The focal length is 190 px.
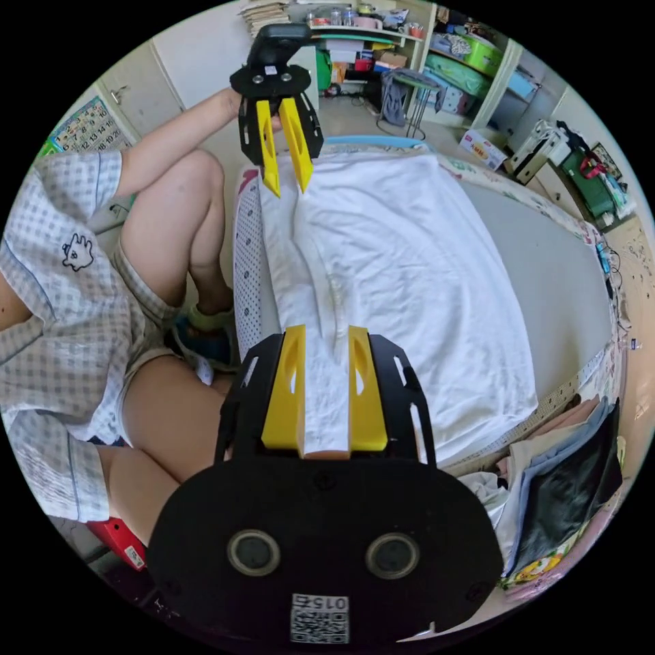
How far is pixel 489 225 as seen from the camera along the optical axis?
0.358 metres

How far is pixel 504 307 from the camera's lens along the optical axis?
33.0 centimetres

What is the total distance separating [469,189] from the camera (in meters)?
0.378

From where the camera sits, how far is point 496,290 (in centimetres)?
33.4

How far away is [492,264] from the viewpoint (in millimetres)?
342
